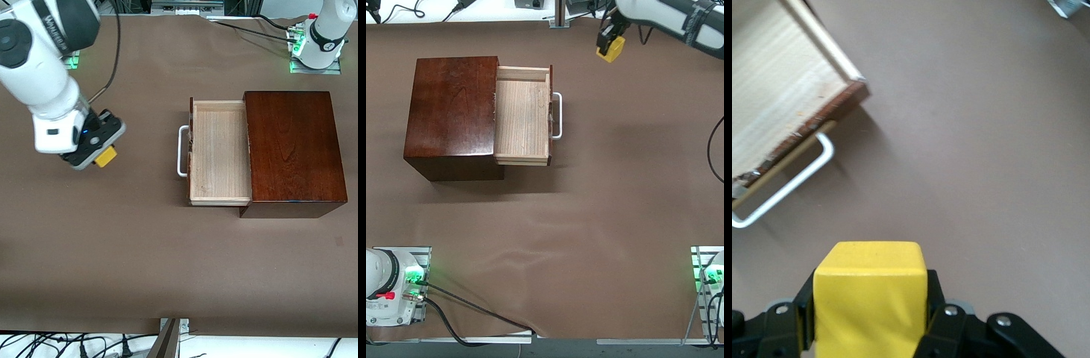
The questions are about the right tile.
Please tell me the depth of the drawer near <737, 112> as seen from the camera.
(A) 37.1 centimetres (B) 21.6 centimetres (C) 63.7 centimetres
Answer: A
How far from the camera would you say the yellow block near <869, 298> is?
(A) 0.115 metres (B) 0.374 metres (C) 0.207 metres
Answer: A
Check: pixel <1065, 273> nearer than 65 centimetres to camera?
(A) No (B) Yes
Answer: B
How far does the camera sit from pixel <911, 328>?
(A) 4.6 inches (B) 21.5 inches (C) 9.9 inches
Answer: A
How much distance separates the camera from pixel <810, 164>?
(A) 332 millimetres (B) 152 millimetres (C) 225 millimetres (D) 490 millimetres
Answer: D
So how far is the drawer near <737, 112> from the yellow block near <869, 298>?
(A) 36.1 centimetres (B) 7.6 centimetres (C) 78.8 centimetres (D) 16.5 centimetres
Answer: A
